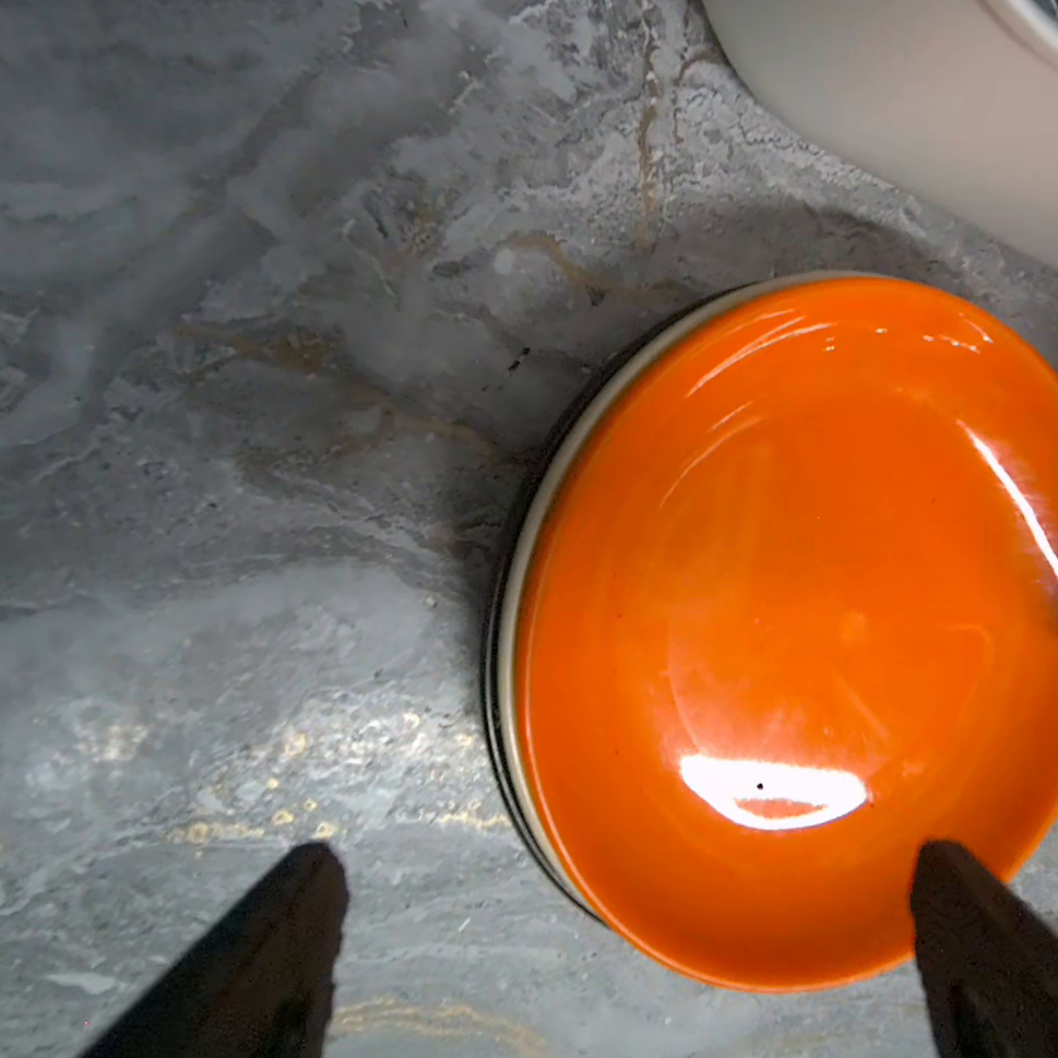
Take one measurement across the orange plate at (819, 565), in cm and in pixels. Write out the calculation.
Actual size ≈ 14.7 cm
Edges: (755, 990), (858, 278)
Size in the image = √((858 - 755)² + (990 - 278)²) = 719 px
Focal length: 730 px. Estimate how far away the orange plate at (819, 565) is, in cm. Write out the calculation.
Distance from the camera = focal length · actual size / size in the image = 730 · 14.7 / 719 = 14.9 cm
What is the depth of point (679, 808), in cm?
16.1
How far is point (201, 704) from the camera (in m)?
0.144
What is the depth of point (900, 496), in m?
0.168
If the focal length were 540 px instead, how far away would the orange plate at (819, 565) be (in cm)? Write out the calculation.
Distance from the camera = focal length · actual size / size in the image = 540 · 14.7 / 719 = 11.0 cm
